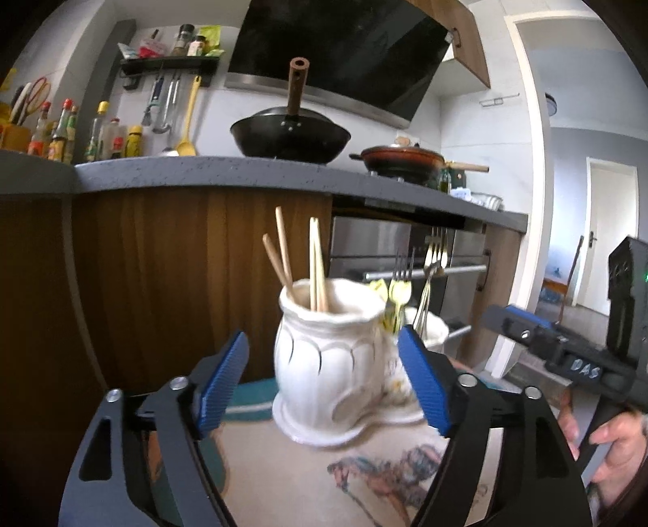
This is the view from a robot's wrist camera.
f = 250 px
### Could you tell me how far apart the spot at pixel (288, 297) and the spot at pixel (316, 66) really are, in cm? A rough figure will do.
99 cm

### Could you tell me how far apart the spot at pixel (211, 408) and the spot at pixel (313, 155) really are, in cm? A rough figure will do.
68 cm

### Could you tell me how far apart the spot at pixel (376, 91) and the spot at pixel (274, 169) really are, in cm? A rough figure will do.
90 cm

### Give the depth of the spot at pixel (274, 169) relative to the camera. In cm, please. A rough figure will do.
35 cm

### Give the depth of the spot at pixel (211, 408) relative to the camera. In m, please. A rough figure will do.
0.07 m

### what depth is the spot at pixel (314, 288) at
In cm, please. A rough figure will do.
23 cm

